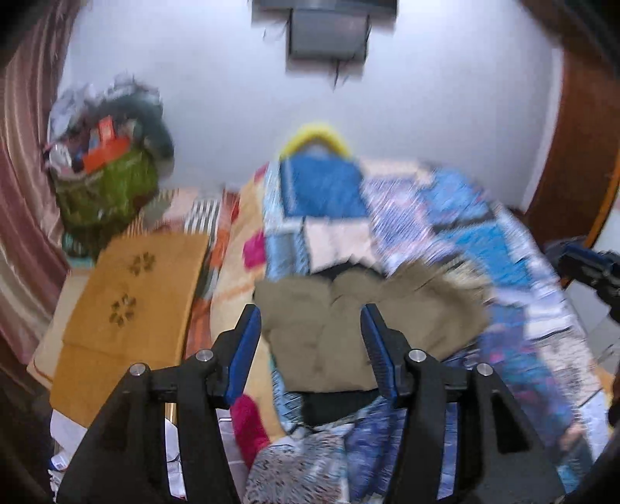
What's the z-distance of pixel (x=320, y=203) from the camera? 54.9 cm
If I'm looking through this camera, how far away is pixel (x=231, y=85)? 99.0 cm
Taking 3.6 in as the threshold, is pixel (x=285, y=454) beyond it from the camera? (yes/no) yes
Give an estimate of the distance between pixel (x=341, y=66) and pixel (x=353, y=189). 90.8 cm
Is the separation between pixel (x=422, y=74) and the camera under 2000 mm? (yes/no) yes
